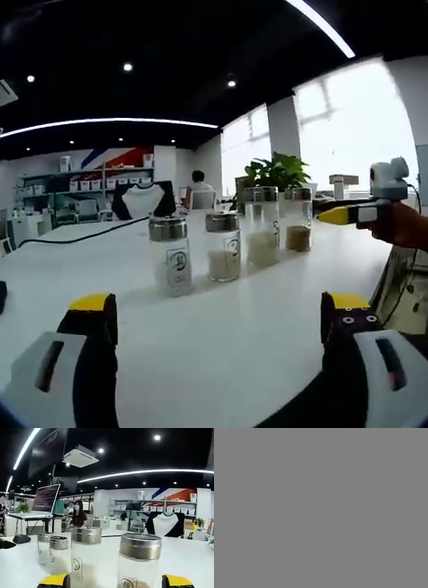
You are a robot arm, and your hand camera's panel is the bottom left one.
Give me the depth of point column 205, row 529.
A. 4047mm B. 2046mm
B. 2046mm
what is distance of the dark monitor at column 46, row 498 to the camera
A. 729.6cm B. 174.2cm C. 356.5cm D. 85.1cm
D. 85.1cm
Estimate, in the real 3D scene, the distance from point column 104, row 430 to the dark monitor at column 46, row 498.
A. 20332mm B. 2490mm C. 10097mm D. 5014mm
B. 2490mm
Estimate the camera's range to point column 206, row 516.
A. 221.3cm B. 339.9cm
B. 339.9cm
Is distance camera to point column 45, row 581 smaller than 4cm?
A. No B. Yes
A. No
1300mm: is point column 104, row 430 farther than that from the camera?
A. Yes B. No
A. Yes
